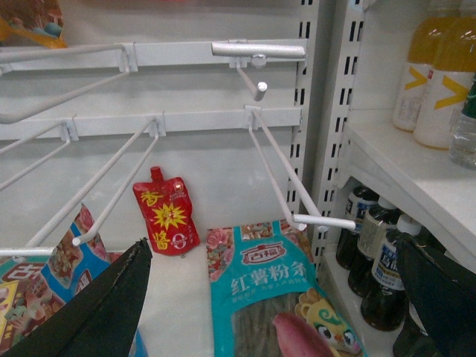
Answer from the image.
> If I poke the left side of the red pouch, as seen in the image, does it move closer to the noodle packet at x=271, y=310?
yes
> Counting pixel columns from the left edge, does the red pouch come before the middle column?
yes
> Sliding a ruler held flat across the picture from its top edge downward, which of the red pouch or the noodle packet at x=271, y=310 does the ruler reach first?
the red pouch
